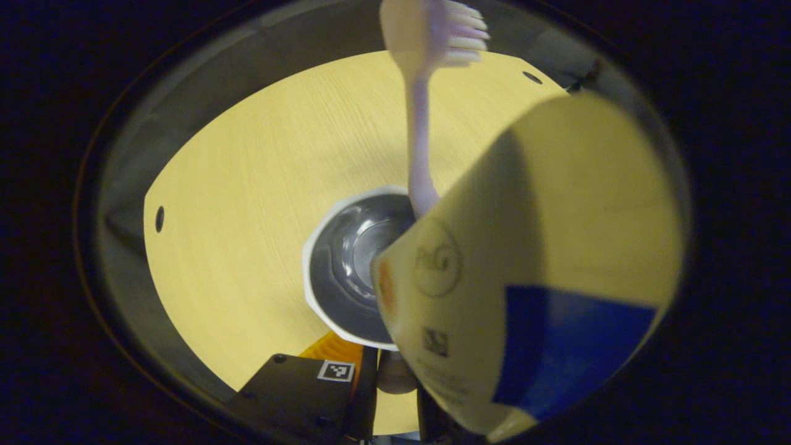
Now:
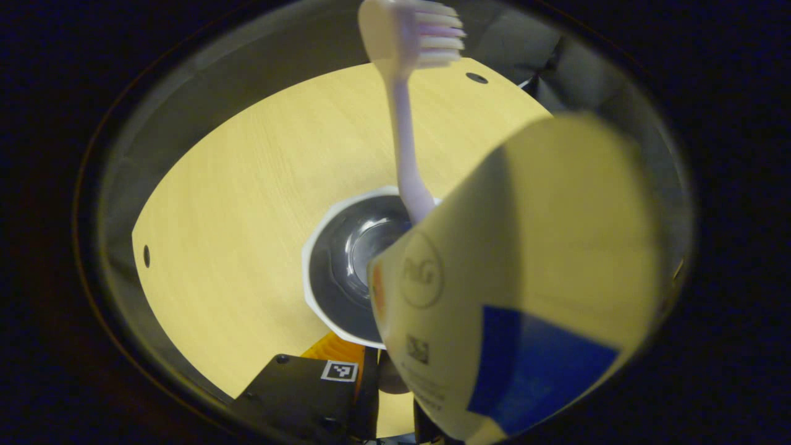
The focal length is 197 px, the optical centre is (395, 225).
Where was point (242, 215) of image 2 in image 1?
[301, 170]
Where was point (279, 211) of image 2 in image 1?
[352, 169]
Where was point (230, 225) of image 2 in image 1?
[283, 181]
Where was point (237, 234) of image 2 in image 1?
[292, 191]
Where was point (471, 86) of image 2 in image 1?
[531, 85]
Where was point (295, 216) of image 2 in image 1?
[372, 175]
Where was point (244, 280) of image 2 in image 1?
[293, 244]
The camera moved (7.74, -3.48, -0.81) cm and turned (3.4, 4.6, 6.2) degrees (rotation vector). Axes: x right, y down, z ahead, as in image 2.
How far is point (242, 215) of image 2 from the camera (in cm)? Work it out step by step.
In image 1: (301, 170)
Lens distortion: too large to triangulate
Depth by eye ≈ 22.4 cm
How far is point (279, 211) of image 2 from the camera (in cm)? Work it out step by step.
In image 1: (352, 169)
Lens distortion: too large to triangulate
Depth by eye ≈ 23.2 cm
